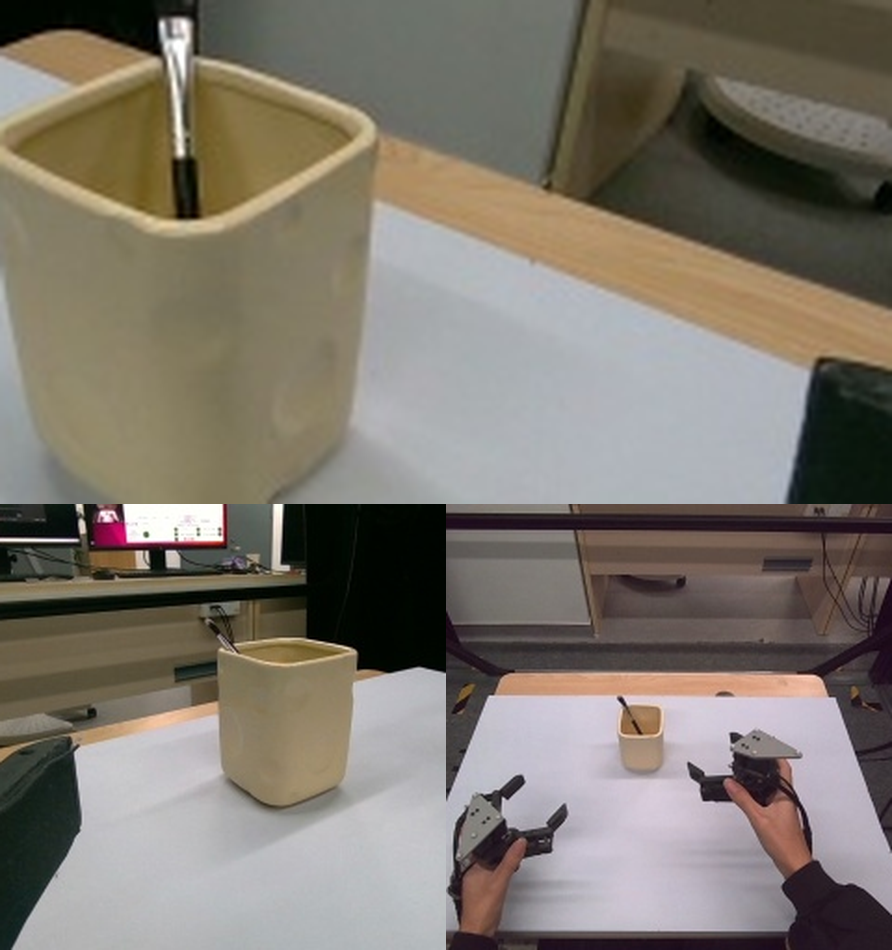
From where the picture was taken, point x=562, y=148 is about 1559 millimeters away.
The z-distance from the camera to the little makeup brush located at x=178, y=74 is 264 millimeters.
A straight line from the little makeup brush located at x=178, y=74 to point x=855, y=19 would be 1216 millimeters long.
